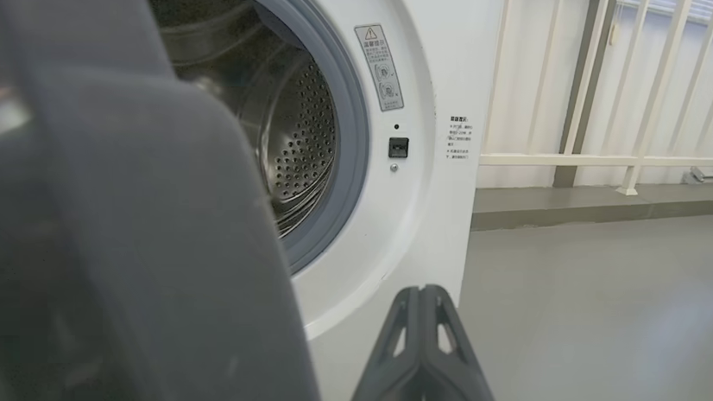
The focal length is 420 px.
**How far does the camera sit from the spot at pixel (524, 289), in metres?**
1.011

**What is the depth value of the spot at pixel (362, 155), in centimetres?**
44.6

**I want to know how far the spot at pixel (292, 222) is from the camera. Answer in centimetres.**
47.2

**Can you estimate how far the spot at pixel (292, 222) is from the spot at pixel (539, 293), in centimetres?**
76.9

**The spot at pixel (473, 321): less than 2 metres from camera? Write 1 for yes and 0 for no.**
1

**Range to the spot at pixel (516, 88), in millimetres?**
1312

